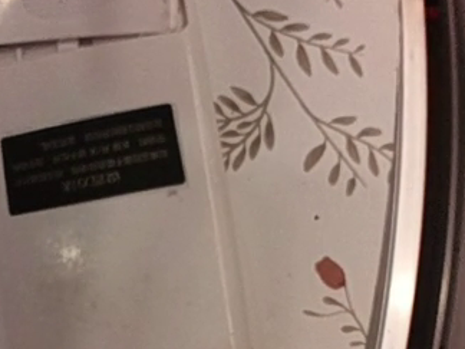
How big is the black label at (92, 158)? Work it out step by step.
True size: about 3.6 cm
Edges: (7, 175), (177, 143)
Size in pixels = sqrt((177 - 7)^2 + (175 - 143)^2) = 173 px
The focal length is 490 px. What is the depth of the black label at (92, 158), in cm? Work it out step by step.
Depth = focal length * true size / size in pixels = 490 * 3.6 / 173 = 10.2 cm
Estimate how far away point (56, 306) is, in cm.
9.6
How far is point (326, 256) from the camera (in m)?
0.113
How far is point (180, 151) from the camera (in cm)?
9.6
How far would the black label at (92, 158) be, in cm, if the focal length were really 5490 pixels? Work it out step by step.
Depth = focal length * true size / size in pixels = 5490 * 3.6 / 173 = 114.2 cm
